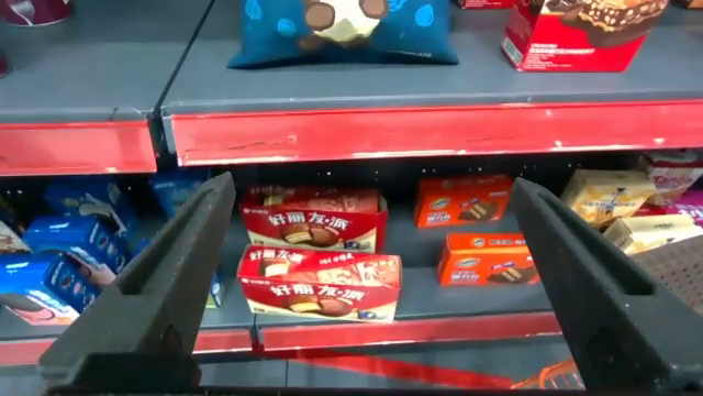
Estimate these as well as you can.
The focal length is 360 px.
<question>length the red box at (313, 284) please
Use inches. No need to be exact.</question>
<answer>9 inches</answer>
